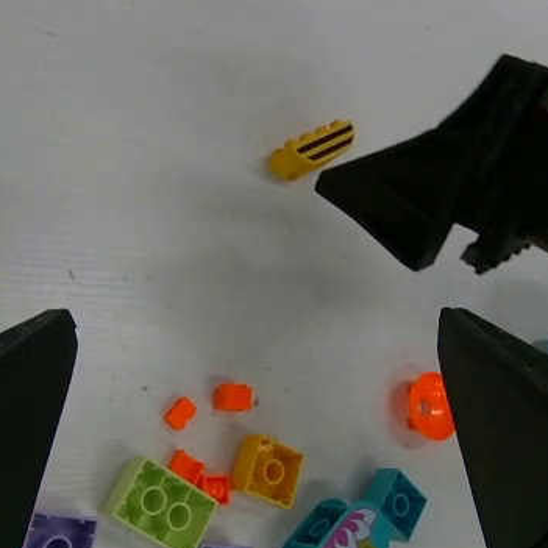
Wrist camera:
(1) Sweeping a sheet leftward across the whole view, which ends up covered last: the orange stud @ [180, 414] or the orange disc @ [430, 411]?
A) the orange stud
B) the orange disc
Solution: A)
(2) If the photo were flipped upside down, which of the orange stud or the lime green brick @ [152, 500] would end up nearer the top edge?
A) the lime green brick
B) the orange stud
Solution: A)
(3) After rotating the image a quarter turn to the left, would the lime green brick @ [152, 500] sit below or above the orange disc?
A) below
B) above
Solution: A)
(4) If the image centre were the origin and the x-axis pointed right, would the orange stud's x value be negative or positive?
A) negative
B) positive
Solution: A)
